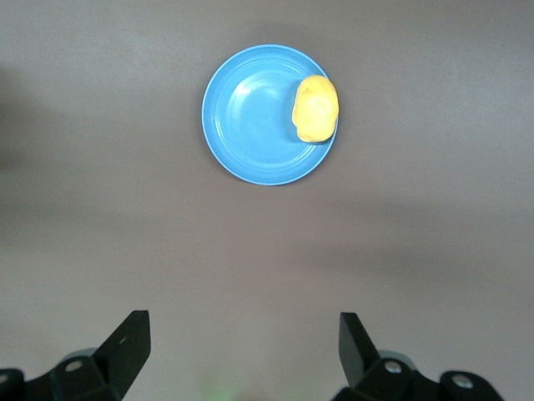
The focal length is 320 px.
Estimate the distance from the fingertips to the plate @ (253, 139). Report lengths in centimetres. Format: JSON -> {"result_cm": 36.9}
